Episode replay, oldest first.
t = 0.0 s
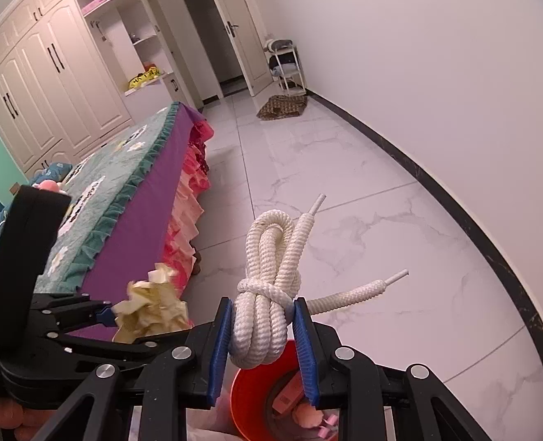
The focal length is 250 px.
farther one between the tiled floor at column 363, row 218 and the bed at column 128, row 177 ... The tiled floor
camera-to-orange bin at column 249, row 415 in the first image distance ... 0.400 meters
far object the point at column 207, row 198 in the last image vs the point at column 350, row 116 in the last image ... The point at column 350, row 116 in the last image
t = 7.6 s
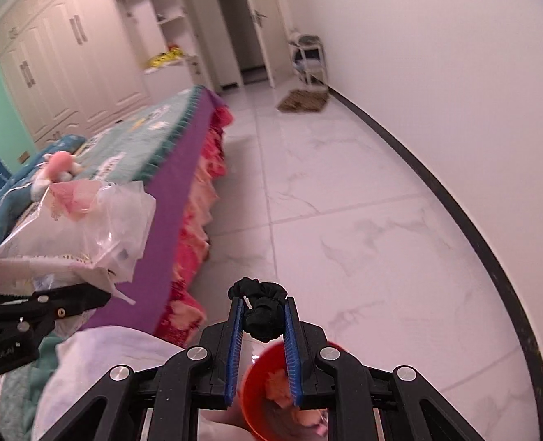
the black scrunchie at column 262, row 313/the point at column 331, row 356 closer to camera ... The point at column 331, row 356
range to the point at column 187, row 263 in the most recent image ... 0.693 meters
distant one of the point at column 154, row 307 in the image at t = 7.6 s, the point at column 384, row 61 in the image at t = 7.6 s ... The point at column 384, row 61 in the image at t = 7.6 s
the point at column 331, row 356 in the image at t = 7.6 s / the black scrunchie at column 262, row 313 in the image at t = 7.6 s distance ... 0.046 meters
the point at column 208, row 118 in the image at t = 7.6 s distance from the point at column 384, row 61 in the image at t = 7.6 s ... 1.006 meters
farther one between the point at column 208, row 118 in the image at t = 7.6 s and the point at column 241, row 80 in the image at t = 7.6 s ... The point at column 241, row 80 in the image at t = 7.6 s
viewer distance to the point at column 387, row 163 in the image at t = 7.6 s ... 1.242 meters
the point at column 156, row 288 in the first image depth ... 0.154 meters
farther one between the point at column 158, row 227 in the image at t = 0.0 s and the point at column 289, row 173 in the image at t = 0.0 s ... The point at column 289, row 173 in the image at t = 0.0 s
